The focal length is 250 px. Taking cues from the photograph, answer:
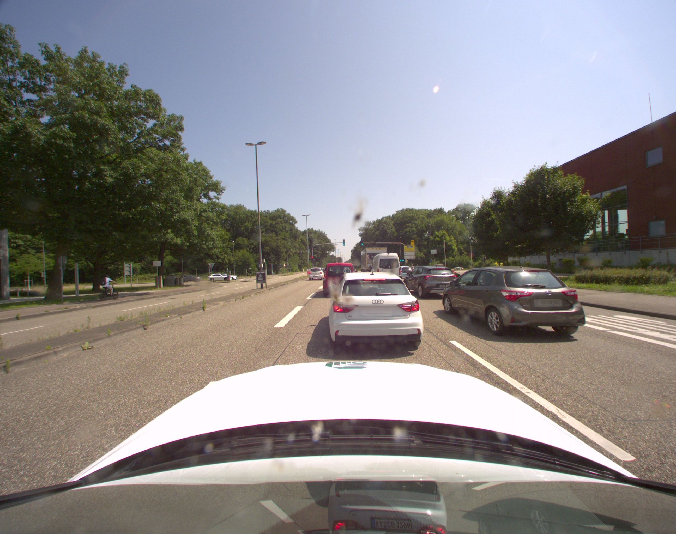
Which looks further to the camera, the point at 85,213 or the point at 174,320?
the point at 85,213

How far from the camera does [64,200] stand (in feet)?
49.5

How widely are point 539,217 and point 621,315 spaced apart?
1187 centimetres

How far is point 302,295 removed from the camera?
14030 mm

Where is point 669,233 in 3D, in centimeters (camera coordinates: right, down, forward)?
(2569, -250, 1990)

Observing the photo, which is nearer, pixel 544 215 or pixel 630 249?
pixel 544 215

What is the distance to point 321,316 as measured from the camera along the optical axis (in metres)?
7.84

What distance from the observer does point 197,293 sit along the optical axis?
21.6m

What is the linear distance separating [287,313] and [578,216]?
19.2m

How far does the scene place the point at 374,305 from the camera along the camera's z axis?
4.47 m

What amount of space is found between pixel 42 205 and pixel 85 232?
7.93ft

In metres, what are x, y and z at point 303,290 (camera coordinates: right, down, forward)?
(-2.60, 1.67, 17.01)

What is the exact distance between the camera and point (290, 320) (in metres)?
7.33

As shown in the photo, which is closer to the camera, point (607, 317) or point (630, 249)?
point (607, 317)

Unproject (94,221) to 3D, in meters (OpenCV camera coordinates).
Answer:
(-16.07, -2.80, 16.36)

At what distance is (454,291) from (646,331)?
4.02m

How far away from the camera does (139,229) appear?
20.5 meters

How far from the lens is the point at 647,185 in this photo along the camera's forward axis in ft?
69.6

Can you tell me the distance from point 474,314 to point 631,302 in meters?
7.09

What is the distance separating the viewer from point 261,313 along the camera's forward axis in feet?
28.1

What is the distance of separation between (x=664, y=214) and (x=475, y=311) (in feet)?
87.9

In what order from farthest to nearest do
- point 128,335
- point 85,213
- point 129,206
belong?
1. point 129,206
2. point 85,213
3. point 128,335

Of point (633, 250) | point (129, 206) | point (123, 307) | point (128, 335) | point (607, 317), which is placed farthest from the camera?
point (633, 250)
